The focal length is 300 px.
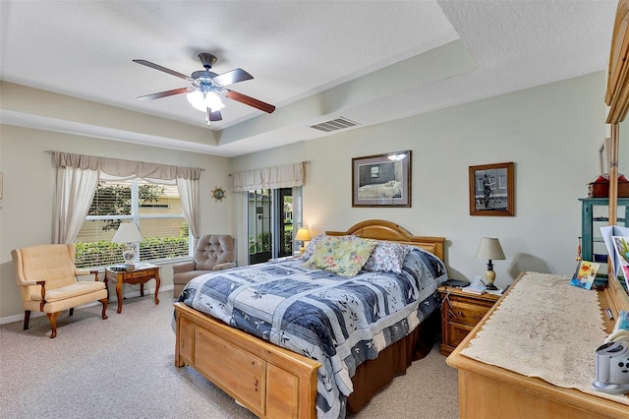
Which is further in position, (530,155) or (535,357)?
(530,155)

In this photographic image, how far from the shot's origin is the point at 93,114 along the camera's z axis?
374 centimetres

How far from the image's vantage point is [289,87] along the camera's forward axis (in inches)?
129

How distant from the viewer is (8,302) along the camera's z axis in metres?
3.78

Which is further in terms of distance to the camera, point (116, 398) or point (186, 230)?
point (186, 230)

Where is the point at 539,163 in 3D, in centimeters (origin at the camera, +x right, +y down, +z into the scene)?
(204, -42, 271)

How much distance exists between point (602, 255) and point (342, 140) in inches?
119

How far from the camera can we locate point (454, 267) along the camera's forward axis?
10.6 ft

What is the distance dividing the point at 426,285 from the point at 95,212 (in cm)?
478

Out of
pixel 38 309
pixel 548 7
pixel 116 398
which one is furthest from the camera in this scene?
pixel 38 309

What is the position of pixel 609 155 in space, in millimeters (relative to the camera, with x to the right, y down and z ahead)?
(1812, -329, 1830)

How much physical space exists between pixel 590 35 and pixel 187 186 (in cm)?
541

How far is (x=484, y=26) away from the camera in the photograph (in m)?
1.85

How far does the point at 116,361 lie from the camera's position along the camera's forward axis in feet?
9.07

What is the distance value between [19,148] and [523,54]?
5.60m

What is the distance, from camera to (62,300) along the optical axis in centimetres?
338

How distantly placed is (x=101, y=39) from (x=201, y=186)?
136 inches

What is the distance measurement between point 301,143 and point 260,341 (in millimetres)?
3437

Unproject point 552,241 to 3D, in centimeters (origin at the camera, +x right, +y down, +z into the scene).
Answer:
(211, 28, 264)

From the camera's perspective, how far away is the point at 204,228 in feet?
18.7

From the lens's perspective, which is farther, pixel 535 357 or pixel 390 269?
pixel 390 269

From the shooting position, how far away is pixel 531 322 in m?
1.34

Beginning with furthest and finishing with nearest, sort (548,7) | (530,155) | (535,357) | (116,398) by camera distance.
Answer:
(530,155) > (116,398) > (548,7) > (535,357)
